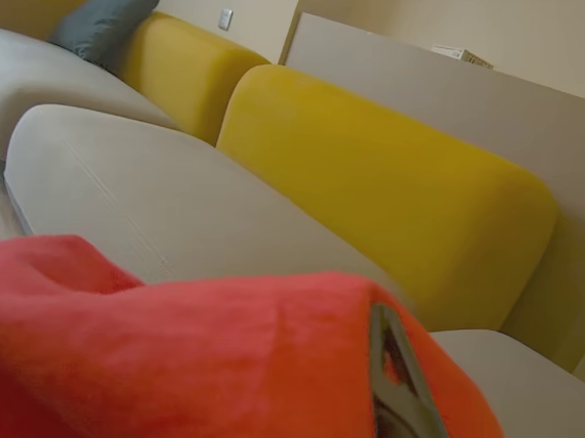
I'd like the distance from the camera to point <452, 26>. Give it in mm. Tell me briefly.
From the lens, point <452, 26> is about 1852 mm away.
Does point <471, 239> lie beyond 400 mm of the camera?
yep
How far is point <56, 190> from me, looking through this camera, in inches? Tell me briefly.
Point <56, 190> sits 44 in from the camera.
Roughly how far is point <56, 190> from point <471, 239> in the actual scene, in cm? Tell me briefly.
Going straight from point <56, 190> to point <471, 239> covers 87 cm.
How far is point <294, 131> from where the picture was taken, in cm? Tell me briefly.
The range from the camera to point <294, 131> is 144 cm.
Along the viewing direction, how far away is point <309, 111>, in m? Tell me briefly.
The distance between the lens and point <309, 111> is 1.41 m.
